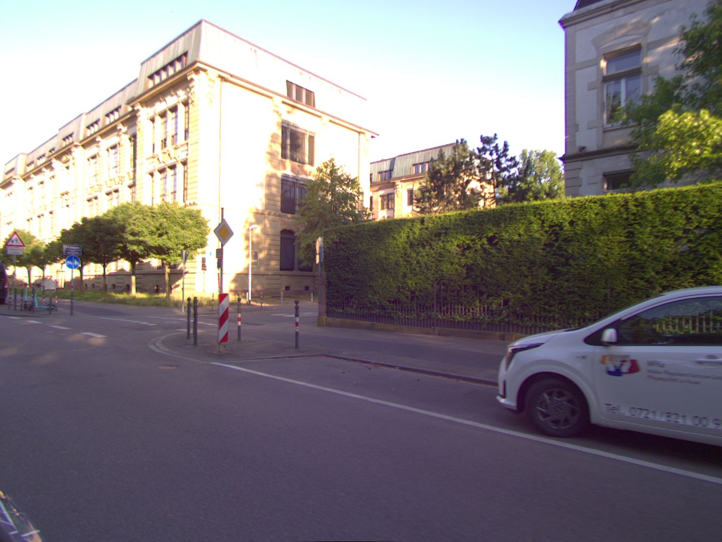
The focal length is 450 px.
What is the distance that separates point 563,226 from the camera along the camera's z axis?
11.2 meters

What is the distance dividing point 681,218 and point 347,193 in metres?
27.7

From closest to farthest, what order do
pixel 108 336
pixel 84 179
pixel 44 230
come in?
pixel 108 336 → pixel 84 179 → pixel 44 230

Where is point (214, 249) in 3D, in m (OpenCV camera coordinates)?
(-10.86, -1.52, 33.17)

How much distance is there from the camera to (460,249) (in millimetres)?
11967

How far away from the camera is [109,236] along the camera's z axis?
27.0m

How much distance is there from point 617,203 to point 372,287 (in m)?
6.75

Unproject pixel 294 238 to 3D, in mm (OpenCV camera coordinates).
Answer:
(-5801, -2781, 39491)

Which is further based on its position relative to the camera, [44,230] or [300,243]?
[44,230]

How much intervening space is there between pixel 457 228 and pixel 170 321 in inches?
372

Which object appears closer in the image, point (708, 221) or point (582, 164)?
point (708, 221)

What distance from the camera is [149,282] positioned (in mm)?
36849

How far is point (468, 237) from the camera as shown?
1186 centimetres

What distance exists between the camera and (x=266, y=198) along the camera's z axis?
36994mm

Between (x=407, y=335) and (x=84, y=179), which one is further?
(x=84, y=179)

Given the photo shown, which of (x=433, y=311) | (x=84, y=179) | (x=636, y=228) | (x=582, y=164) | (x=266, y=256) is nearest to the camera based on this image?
(x=636, y=228)

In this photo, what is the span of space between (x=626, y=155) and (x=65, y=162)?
59.4m

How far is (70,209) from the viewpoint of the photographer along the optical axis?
52.3 m

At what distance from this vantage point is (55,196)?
55.2 m

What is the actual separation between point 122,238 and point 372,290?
65.9ft

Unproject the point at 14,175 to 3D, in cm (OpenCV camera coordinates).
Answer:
(-5183, -1394, 6610)

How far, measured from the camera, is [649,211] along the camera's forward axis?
908cm

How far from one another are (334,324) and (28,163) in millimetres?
73768
